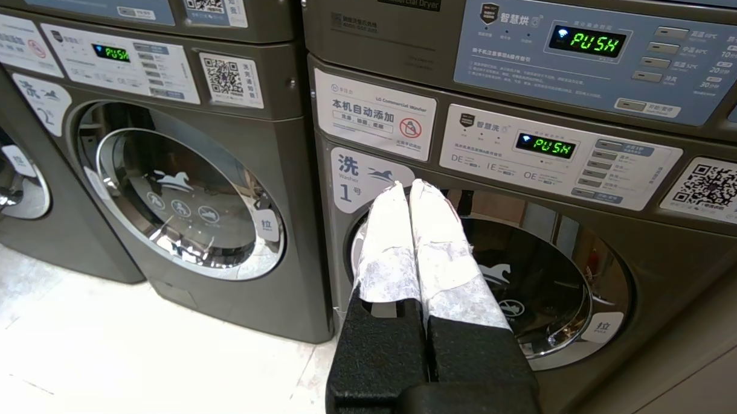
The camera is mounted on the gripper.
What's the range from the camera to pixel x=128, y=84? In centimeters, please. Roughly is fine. 71 cm
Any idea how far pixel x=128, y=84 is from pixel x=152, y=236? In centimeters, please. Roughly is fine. 50 cm
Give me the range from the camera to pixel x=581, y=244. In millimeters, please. 607 mm
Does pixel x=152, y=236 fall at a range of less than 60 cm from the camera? no
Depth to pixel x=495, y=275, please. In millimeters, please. 729 mm
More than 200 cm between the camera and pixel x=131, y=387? no
